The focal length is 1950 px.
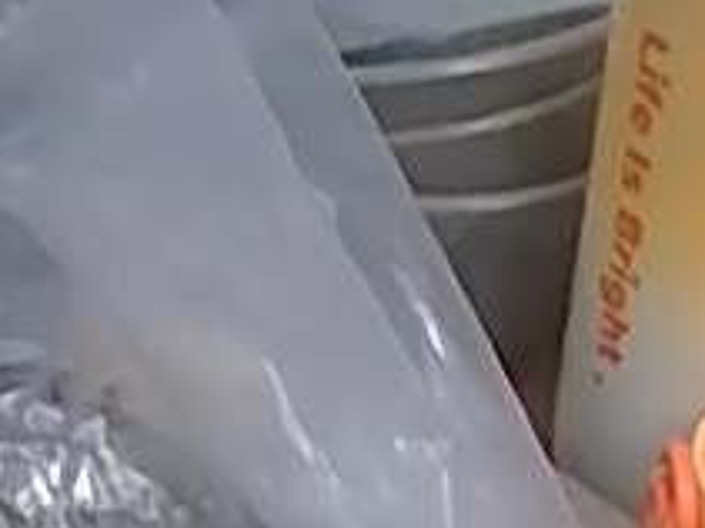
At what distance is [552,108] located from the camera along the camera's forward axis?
1.598 feet

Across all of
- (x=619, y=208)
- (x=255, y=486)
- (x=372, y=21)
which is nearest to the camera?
(x=255, y=486)

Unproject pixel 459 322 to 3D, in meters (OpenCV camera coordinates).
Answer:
(0.024, 0.013, 0.429)

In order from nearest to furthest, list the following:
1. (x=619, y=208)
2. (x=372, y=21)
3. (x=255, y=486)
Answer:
1. (x=255, y=486)
2. (x=619, y=208)
3. (x=372, y=21)

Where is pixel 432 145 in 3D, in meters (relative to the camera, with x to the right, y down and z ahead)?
(0.020, -0.029, 0.480)

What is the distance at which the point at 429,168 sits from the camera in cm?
48.1

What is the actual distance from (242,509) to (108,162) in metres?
0.075

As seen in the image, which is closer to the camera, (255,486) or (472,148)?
(255,486)

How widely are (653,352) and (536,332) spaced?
0.214ft

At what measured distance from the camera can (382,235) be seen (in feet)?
1.465

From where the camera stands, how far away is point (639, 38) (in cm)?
42.5

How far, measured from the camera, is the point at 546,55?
48.3 centimetres

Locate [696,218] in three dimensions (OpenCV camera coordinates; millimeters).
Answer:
(79, -10, 443)

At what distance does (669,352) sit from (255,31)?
12.6 cm

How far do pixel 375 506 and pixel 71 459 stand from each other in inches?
2.33

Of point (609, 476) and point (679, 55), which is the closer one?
point (679, 55)

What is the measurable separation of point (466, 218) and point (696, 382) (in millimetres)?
82

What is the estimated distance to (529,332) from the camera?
52.8 cm

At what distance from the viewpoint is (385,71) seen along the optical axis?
481 millimetres

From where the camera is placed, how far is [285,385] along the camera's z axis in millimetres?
381

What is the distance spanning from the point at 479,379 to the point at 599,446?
0.232 feet

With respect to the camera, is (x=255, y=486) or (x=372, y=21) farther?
(x=372, y=21)

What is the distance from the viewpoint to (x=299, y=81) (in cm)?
47.5
